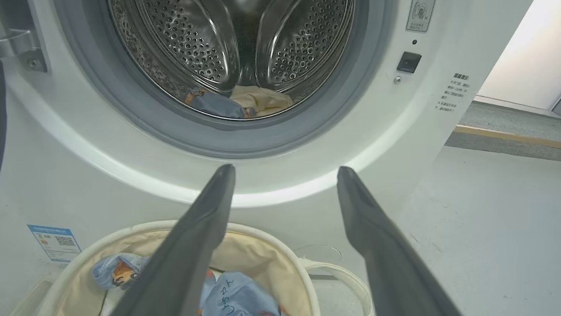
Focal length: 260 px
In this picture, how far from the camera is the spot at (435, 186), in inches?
36.1 inches
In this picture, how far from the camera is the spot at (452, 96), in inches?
11.5 inches
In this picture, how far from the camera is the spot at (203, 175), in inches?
15.2 inches
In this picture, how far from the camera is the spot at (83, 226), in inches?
16.6 inches
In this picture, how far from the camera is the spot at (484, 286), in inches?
24.6 inches
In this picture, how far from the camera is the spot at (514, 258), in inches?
27.9 inches
